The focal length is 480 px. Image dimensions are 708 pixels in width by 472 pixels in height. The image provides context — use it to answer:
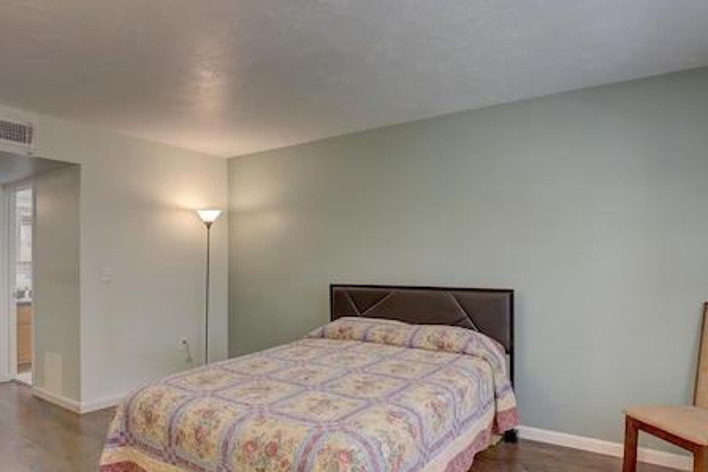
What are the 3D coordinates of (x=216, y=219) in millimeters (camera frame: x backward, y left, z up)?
(-4996, 1462, 171)

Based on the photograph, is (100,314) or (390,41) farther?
(100,314)

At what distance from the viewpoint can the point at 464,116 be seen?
3785 mm

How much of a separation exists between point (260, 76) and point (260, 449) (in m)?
2.15

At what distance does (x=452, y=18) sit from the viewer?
234 centimetres

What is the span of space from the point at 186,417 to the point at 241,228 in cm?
315

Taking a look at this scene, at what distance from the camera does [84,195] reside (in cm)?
391

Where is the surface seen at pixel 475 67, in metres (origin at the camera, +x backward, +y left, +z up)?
(-2.94, -0.72, 1.00)

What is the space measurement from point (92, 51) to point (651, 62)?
10.3ft

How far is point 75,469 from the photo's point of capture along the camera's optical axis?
274cm

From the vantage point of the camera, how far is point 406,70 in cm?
296

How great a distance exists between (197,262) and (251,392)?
2.79 m

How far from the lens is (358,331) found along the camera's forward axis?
12.0 ft

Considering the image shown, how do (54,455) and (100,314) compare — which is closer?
(54,455)

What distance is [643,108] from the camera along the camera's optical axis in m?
3.16

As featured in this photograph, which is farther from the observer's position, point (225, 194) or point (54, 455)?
point (225, 194)

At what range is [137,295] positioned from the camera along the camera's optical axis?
4284 millimetres

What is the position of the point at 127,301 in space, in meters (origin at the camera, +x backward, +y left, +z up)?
(-4.21, 2.05, -0.60)

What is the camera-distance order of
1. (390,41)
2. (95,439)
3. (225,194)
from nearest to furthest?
(390,41) < (95,439) < (225,194)

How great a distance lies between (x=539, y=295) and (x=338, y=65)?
2.08 m

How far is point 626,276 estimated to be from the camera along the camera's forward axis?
3.16 meters

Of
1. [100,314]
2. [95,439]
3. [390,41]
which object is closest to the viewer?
[390,41]

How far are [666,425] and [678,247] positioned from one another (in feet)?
3.65
